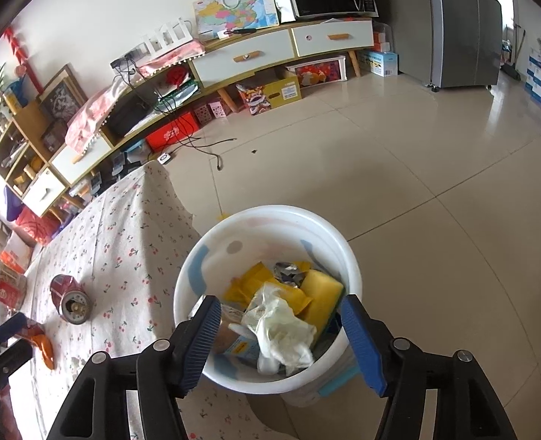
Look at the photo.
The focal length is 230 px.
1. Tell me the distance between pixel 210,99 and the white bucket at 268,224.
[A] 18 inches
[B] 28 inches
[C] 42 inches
C
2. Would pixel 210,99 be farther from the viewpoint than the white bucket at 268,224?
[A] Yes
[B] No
A
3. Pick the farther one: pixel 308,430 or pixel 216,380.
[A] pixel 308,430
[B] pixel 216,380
A
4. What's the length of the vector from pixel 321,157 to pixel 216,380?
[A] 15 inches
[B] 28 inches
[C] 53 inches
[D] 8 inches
B
